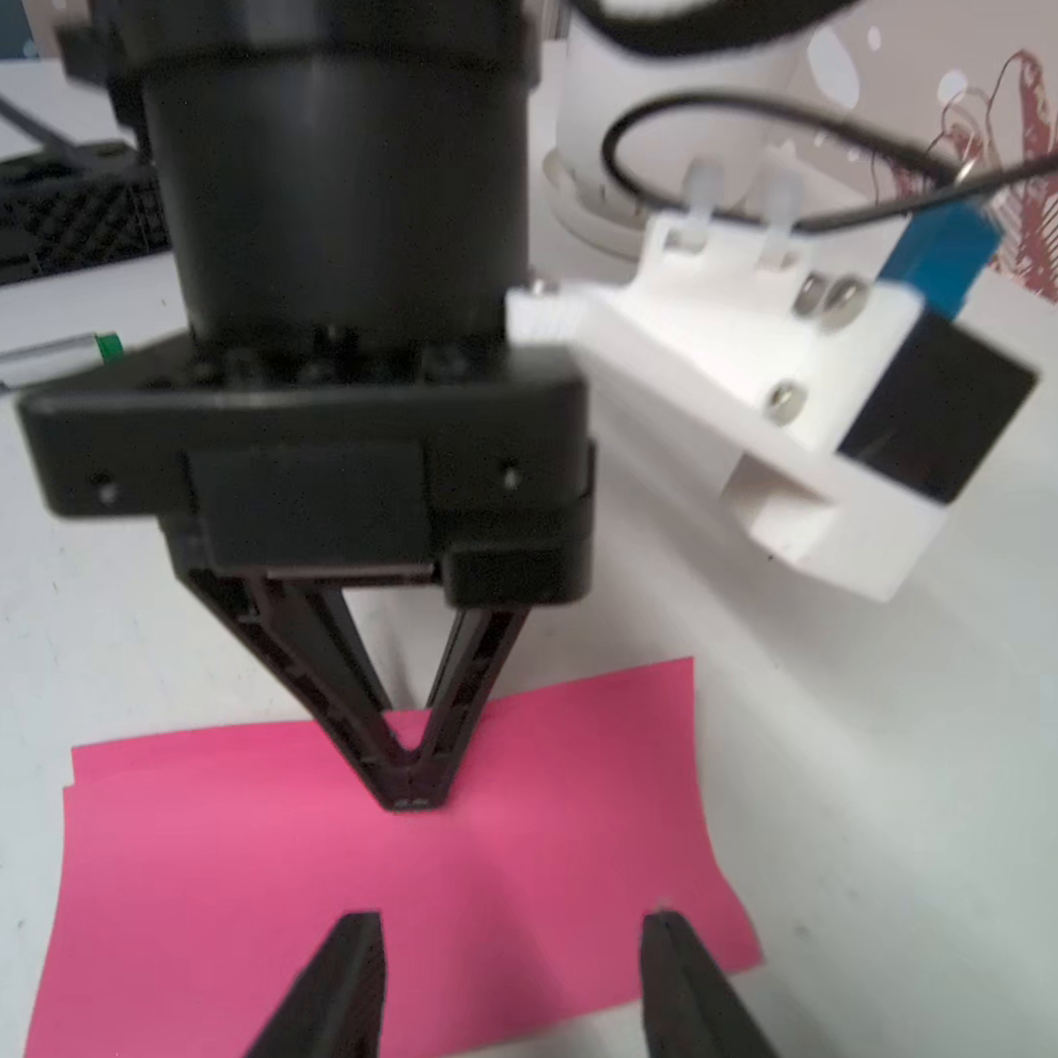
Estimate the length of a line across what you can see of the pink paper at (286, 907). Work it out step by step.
Real size: about 14.9 cm
Opposite edges: (46, 965), (700, 808)
Size in the image = sqrt((700 - 46)^2 + (965 - 808)^2) = 673 px
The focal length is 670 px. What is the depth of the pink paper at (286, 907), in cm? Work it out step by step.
Depth = focal length * real size / size in the image = 670 * 14.9 / 673 = 14.8 cm
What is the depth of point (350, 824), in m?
0.16
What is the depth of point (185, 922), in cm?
14.1
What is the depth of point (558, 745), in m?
0.18
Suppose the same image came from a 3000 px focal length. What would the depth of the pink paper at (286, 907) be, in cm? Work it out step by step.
Depth = focal length * real size / size in the image = 3000 * 14.9 / 673 = 66.4 cm
